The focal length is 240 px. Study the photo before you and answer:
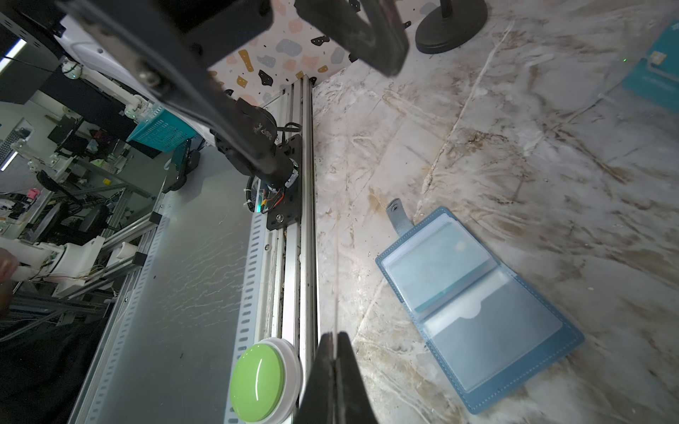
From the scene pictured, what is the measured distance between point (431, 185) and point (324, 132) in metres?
0.25

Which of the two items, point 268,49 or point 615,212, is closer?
point 615,212

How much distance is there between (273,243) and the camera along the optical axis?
1.316 ft

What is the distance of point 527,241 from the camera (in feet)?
0.76

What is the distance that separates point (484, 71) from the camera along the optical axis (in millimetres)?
346

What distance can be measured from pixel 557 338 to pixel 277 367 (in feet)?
0.87

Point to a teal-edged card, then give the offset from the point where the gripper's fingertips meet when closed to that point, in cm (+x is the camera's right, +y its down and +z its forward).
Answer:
(437,271), offset (10.9, 1.0, 15.4)

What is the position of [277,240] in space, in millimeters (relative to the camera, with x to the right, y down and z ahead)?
(-97, 50, 401)

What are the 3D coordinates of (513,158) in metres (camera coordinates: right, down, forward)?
(0.205, -0.055, 0.272)

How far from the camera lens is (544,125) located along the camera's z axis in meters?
0.27

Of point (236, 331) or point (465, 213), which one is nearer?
point (465, 213)

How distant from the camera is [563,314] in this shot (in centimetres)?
19.8

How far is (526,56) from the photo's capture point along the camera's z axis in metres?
0.32

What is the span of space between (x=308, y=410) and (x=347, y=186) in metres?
0.33

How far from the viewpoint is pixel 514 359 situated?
19.5 centimetres

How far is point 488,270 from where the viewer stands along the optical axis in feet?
0.75

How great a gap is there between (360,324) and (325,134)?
1.090ft
